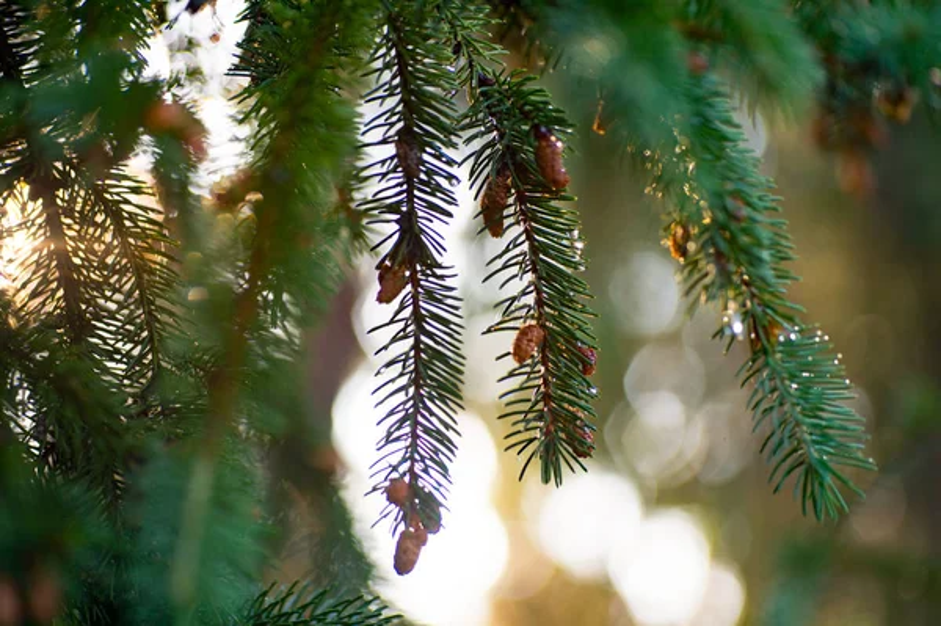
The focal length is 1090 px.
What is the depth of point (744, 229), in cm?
36.8
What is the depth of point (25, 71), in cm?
40.0
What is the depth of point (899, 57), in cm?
52.6
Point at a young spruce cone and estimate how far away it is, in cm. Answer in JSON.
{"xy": [496, 201], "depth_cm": 38.1}
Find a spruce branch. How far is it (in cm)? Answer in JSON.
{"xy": [758, 300], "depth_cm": 37.6}
